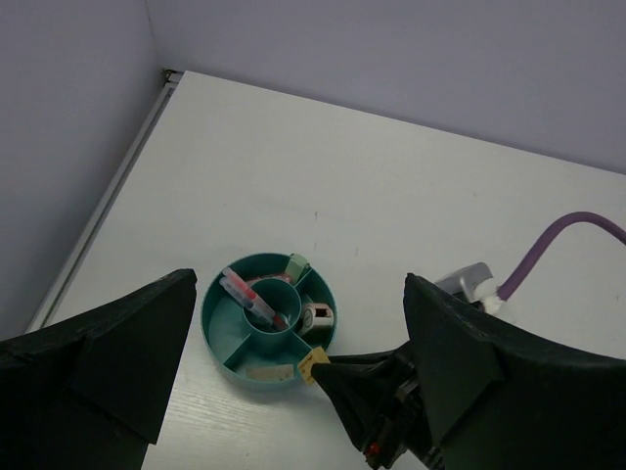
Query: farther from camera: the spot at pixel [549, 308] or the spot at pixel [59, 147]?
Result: It would be the spot at pixel [549, 308].
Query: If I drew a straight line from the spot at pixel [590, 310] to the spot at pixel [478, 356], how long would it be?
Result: Around 65.6 centimetres.
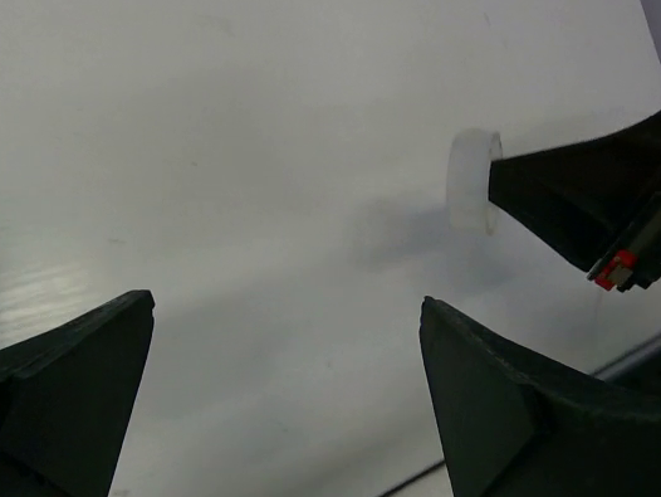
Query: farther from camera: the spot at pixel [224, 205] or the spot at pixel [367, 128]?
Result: It would be the spot at pixel [367, 128].
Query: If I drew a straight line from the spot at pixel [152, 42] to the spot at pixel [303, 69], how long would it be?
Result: Around 11.9 centimetres.
